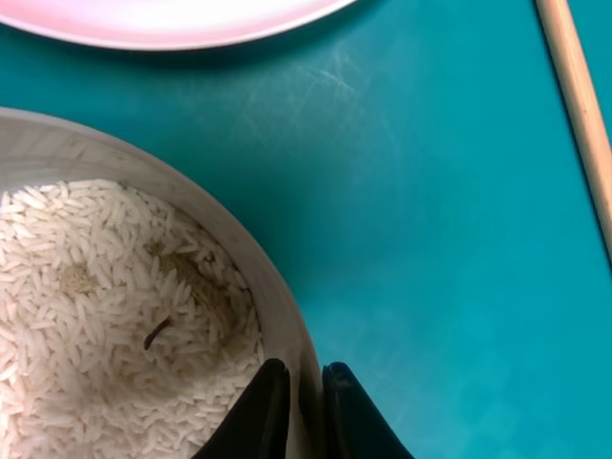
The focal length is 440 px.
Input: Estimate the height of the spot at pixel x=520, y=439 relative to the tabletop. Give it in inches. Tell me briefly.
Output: It's 0.0 inches up.
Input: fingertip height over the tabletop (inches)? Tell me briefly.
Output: I'd estimate 1.4 inches.
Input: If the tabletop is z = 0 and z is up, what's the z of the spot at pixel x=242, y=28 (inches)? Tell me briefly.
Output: Its height is 0.6 inches.
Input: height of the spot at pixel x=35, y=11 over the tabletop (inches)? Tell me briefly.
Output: Its height is 0.7 inches.
